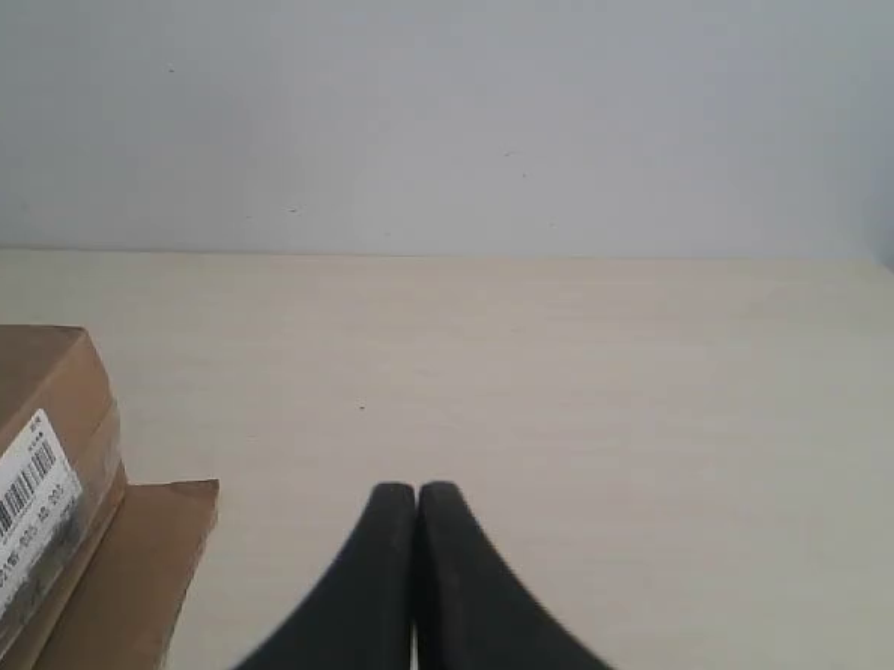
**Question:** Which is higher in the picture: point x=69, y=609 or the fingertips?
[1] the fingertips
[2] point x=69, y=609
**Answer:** 1

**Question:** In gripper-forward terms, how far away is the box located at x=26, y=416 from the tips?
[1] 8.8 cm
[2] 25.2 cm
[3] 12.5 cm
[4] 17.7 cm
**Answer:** 4

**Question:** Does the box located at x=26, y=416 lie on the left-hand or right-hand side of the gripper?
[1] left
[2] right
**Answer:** 1

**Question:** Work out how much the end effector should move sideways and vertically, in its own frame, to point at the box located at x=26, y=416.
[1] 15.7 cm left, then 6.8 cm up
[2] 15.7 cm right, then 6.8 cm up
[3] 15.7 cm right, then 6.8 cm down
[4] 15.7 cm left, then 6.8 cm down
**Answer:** 4

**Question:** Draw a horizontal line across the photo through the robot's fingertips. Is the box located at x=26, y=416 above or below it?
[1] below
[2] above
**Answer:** 2

